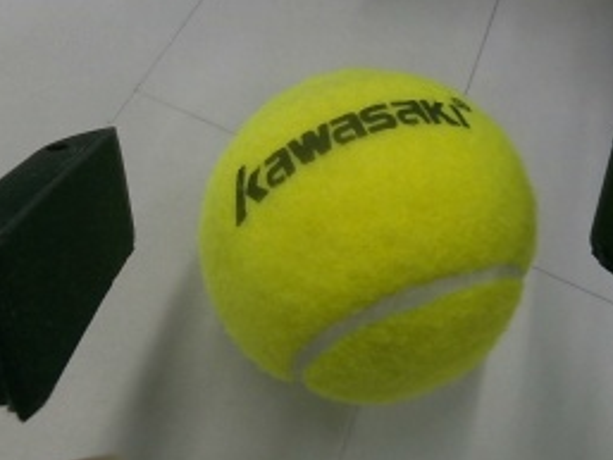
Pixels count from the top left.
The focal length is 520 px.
A gripper closing on the yellow tennis ball seen at (x=368, y=222) needs an opening of about 0.058 meters.
The camera depth at the yellow tennis ball seen at (x=368, y=222) is 0.078 meters.
